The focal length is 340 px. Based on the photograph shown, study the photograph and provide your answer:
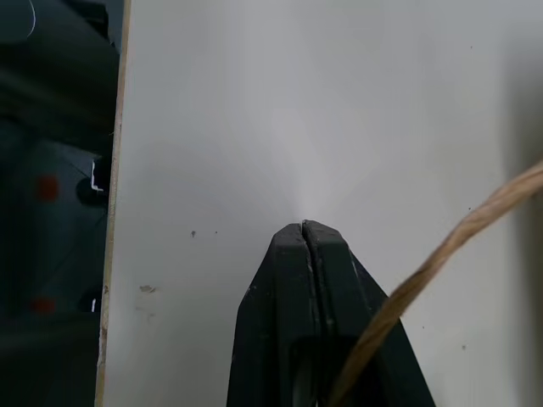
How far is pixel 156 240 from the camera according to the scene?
0.345ft

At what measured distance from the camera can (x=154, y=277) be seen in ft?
0.341

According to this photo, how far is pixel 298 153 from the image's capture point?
0.371 feet

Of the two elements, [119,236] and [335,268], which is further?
[119,236]

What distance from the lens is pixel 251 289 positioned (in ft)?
0.224

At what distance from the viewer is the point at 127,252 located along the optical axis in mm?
105

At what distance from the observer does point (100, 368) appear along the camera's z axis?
10.2cm

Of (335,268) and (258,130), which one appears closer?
(335,268)

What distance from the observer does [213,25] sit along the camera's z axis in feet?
0.384

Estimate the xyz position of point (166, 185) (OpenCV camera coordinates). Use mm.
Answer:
(-33, -6, 108)

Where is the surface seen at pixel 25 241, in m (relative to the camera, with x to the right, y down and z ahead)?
(-0.579, 0.088, 0.791)

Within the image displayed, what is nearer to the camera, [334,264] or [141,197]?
[334,264]

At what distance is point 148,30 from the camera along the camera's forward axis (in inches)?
4.58

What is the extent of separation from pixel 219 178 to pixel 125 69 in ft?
0.166

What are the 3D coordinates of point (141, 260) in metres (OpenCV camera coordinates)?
(-0.040, 0.018, 0.105)

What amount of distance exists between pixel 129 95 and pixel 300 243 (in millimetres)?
82

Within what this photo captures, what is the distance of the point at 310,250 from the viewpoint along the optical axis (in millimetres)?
74

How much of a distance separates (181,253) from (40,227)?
0.875 metres

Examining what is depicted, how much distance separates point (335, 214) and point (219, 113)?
0.171 ft

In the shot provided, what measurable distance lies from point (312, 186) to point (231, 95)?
4.2 cm

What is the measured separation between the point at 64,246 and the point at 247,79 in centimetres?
87.0
